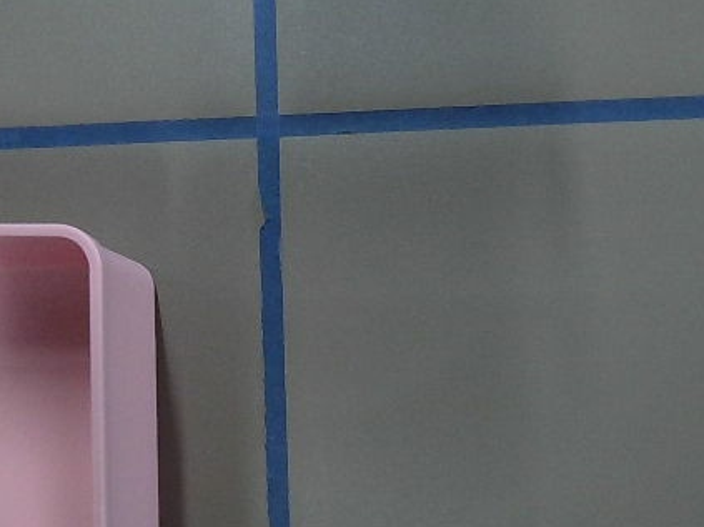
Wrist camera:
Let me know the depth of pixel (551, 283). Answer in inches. ~13.9 in
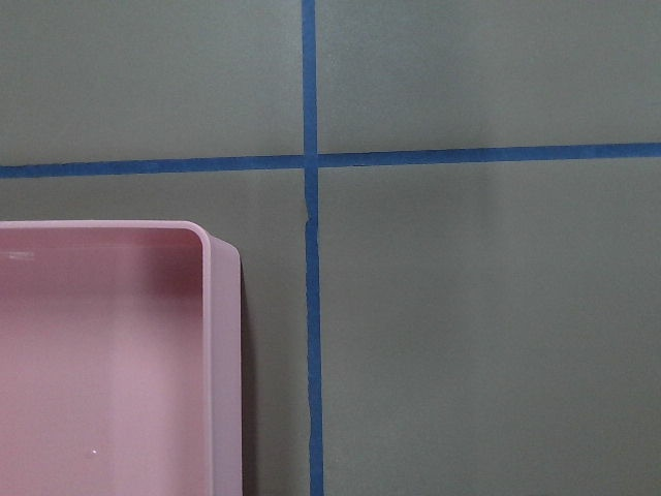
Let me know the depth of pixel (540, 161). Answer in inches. ~13.8 in
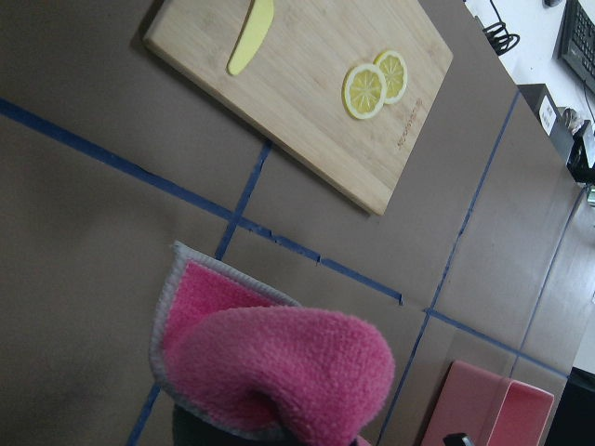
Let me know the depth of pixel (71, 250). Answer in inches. ~13.2 in
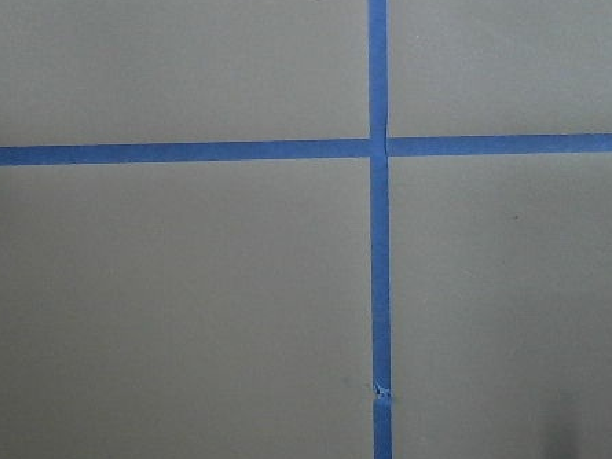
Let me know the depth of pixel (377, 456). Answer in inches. ~13.7 in
